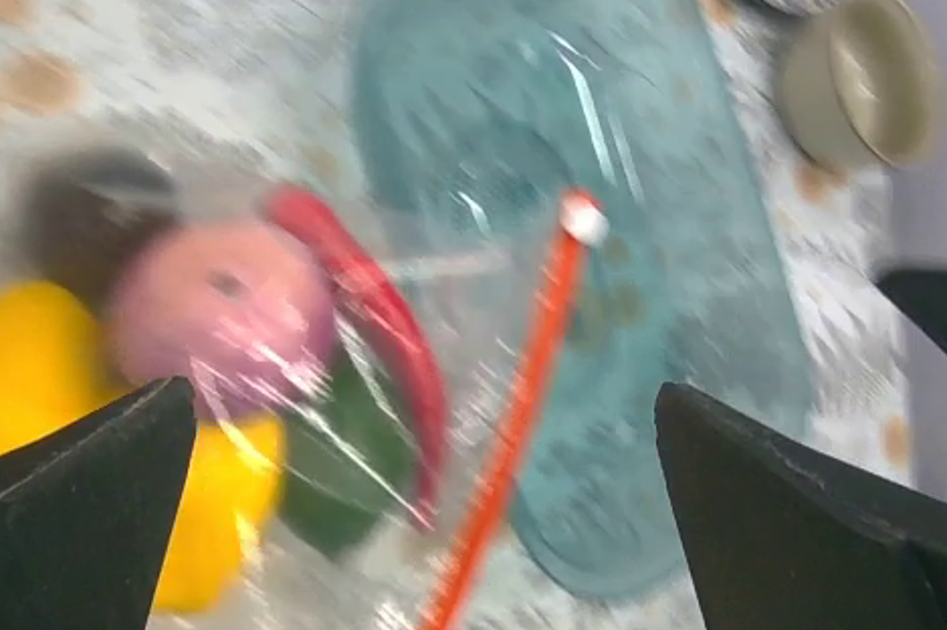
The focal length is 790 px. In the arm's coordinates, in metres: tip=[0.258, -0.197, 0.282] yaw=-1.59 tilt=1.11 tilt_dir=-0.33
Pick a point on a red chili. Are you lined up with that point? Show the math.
Red chili: at (372, 297)
Spot straight below the gripper: (207, 408)
Offset right in the picture ≈ 0.073 m
Offset up in the picture ≈ 0.048 m
Picture right, in the arm's axes = (cos(yaw), sin(yaw)) = (cos(-1.59), sin(-1.59)) = (-0.019, -1.000)
Picture up, in the arm's axes = (-sin(yaw), cos(yaw)) = (1.000, -0.019)
Move = offset right × picture right + offset up × picture up = 0.073 × (-0.019, -1.000) + 0.048 × (1.000, -0.019) = (0.047, -0.074) m
Goal = tip + move = (0.258, -0.197) + (0.047, -0.074) = (0.305, -0.271) m
Length of the move = √(0.047² + (-0.074)²) = 0.088 m
Lined up (within 0.02 m)? 0.088 ≥ 0.02, so no
